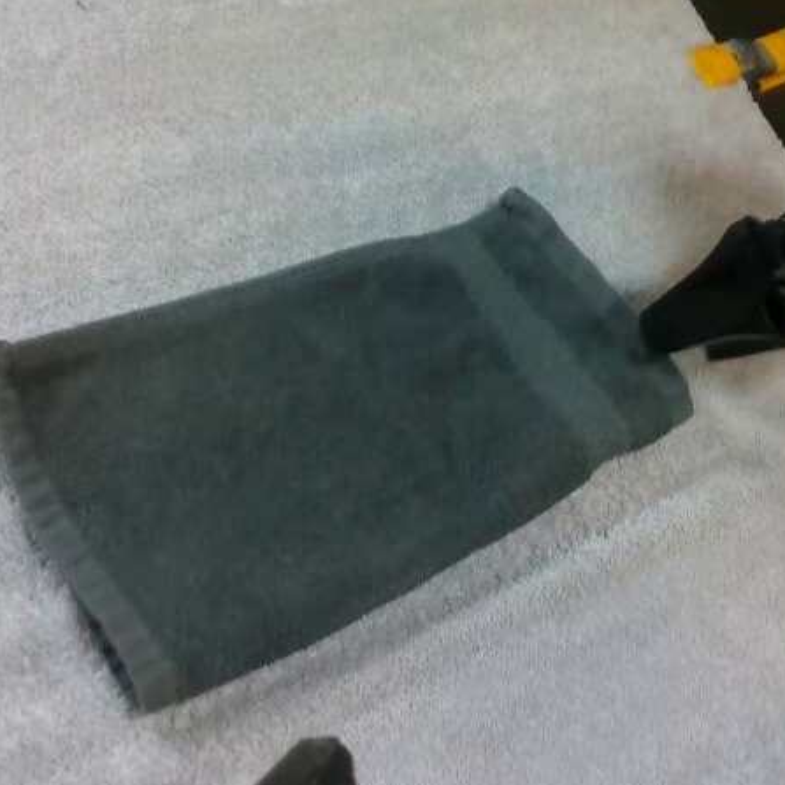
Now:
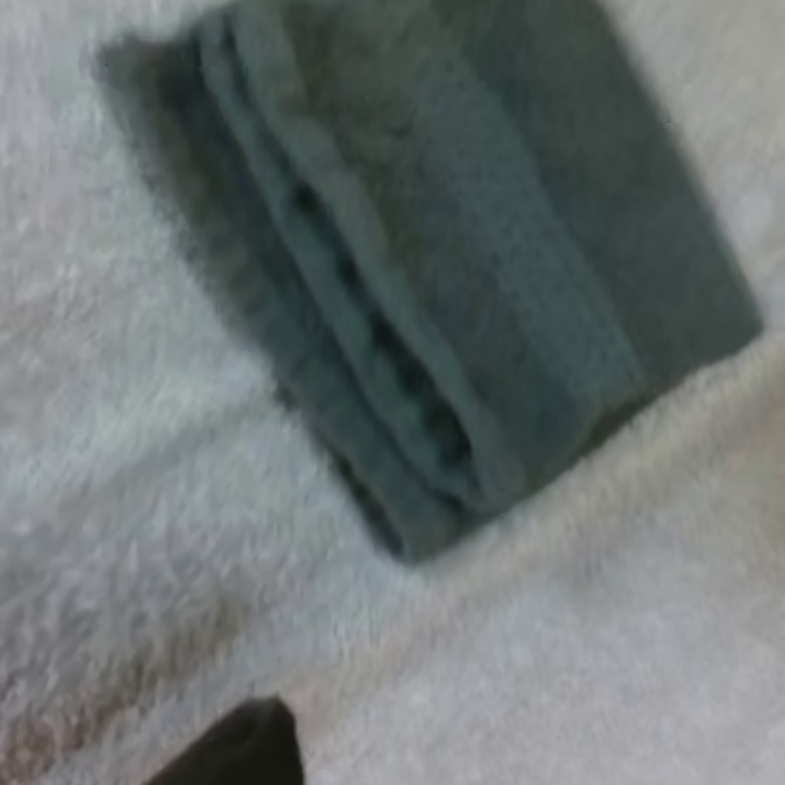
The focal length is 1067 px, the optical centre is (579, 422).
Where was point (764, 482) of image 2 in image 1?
[701, 604]
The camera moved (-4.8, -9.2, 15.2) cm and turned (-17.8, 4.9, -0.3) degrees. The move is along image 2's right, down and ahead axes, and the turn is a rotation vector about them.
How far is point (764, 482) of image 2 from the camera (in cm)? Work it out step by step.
Same point in image 1: (701, 604)
Lens distortion: small
Without the rotation = (701, 604) rotated by (17.8, -4.9, 0.3) degrees = (608, 270)
Disparity in y = 270 - 482 = -212 px
Pixels from centre = 270 - 422 = -152 px
Depth = (focal length × move down - pixels from centre × move ahead) / disparity = (1067 × (-9.2) - (-152) × 15.2) / (-212) = (-9816.4 - (-2310.4)) / (-212) = -7506 / (-212) = 35.4 cm
